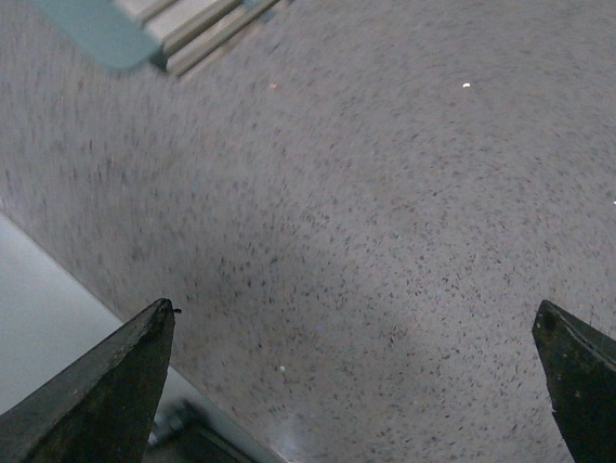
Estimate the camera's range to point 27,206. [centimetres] around 22.1 centimetres
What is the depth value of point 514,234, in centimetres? around 27.1 centimetres
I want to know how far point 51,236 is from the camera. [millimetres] around 219 millimetres
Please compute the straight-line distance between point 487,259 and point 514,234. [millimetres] around 28 millimetres
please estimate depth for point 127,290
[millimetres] around 217 millimetres
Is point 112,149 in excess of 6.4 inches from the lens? yes
